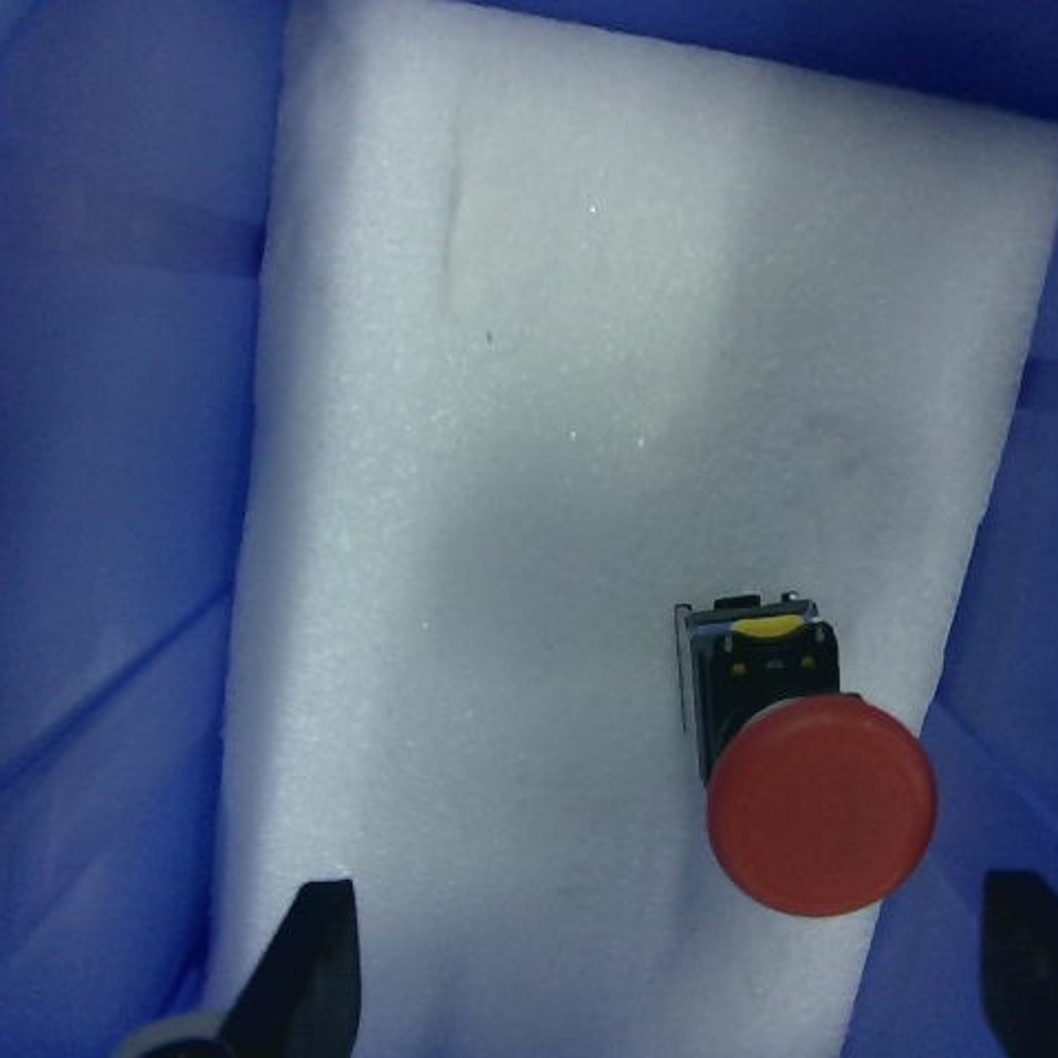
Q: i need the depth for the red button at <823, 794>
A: Roughly 166 mm from the viewpoint.
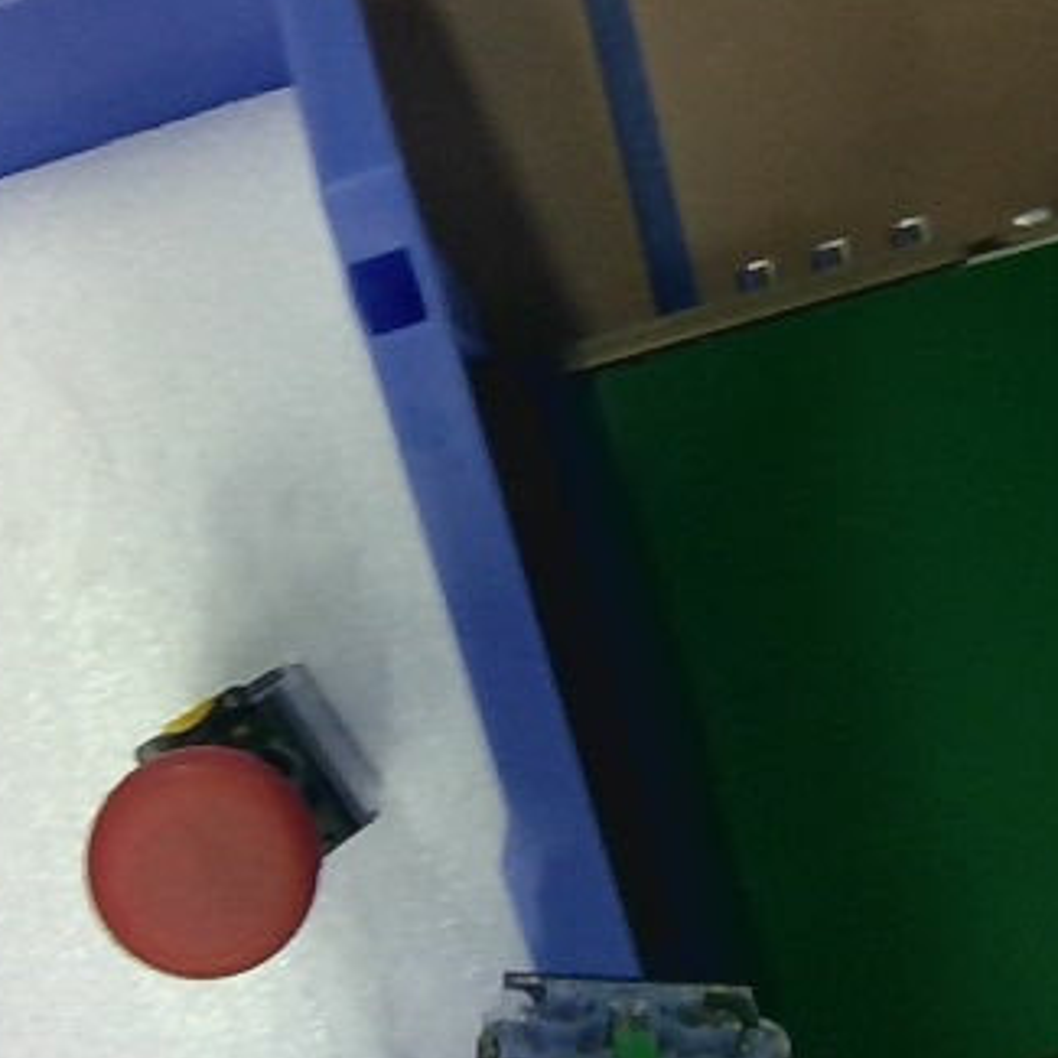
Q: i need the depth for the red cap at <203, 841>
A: Roughly 235 mm from the viewpoint.
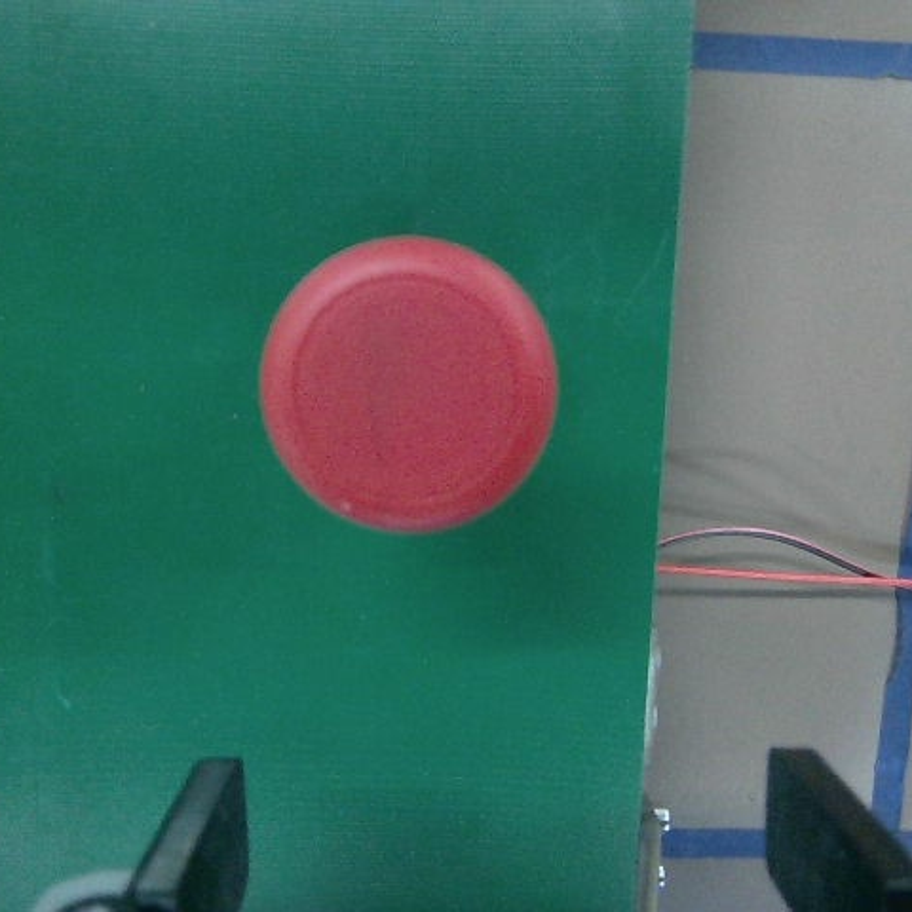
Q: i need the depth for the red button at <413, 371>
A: Roughly 160 mm from the viewpoint.
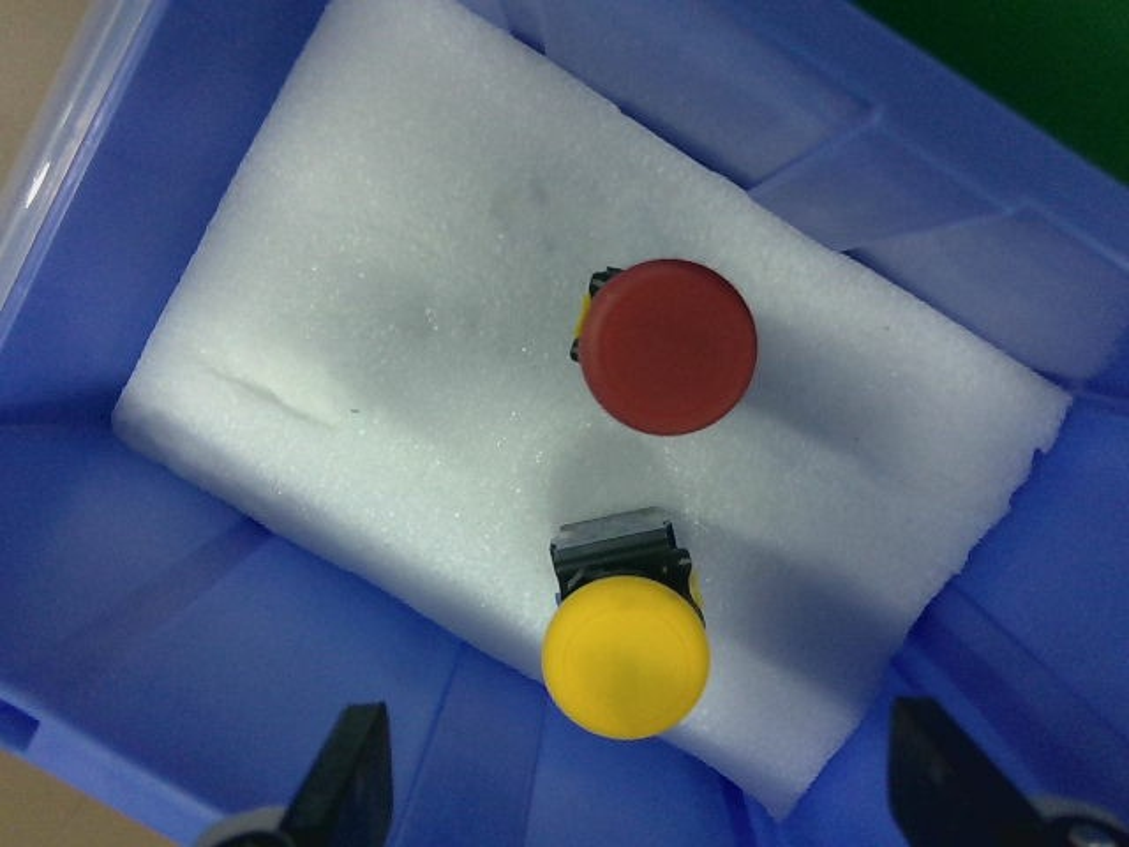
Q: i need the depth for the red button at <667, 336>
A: Roughly 173 mm from the viewpoint.
